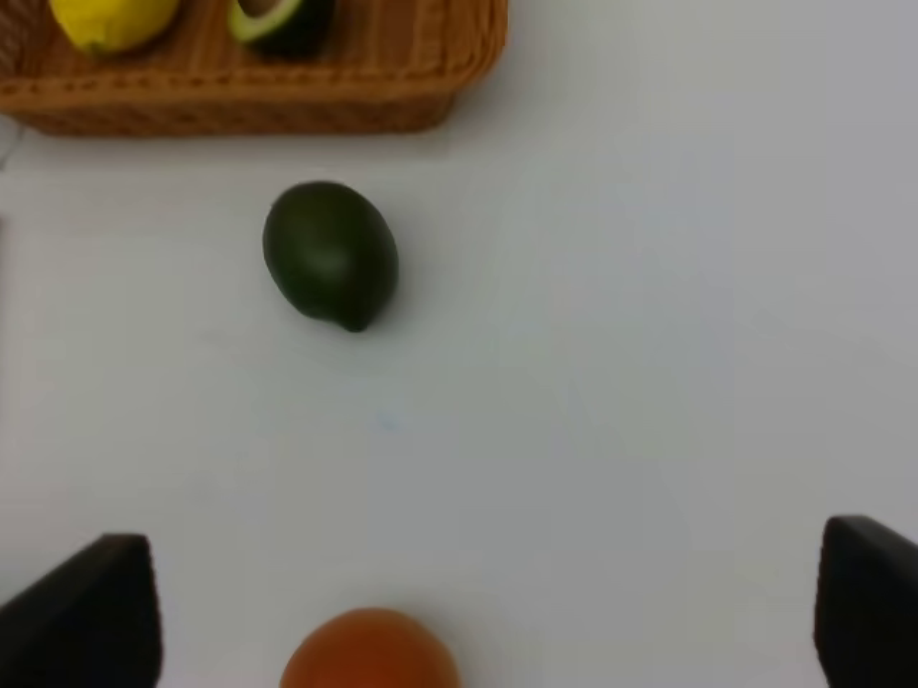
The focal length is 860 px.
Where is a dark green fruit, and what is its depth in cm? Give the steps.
Pixel: (332, 254)
Endpoints: (264, 228), (398, 276)
Span in the image = √((398 − 264)² + (276 − 228)²) = 142 px
True span ≈ 6.6 cm
Depth = focal length × true span ÷ span in the image = 860 × 6.6 ÷ 142 = 40.0 cm
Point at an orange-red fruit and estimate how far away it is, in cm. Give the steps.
Pixel: (370, 655)
Endpoints: (297, 647), (446, 647)
Span in the image = 446 − 297 = 149 px
True span ≈ 5.6 cm
Depth = focal length × true span ÷ span in the image = 860 × 5.6 ÷ 149 = 32.3 cm
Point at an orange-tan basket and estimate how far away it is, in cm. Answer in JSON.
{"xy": [260, 105], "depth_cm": 45.0}
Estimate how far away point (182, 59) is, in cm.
49.2
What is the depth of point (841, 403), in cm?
40.4
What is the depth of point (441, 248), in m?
0.452
